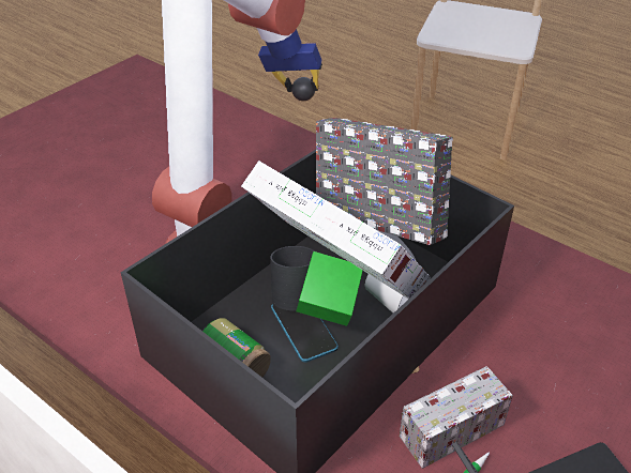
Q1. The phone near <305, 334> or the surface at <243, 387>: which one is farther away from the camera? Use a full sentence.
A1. Of the two, the phone near <305, 334> and the surface at <243, 387>, the farther is the phone near <305, 334>.

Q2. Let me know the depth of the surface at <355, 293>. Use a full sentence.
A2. From where the picture was taken, the surface at <355, 293> is about 1.29 m away.

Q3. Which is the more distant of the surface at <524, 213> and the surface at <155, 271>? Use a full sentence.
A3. Between the surface at <524, 213> and the surface at <155, 271>, the object deeper in the scene is the surface at <524, 213>.

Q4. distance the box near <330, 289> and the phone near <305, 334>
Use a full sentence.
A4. The vector from the box near <330, 289> to the phone near <305, 334> has a length of 0.13 m.

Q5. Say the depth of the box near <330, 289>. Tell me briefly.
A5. The depth at the box near <330, 289> is 1.28 m.

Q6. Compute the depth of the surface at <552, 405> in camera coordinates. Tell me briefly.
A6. The surface at <552, 405> sits 1.26 m from the camera.

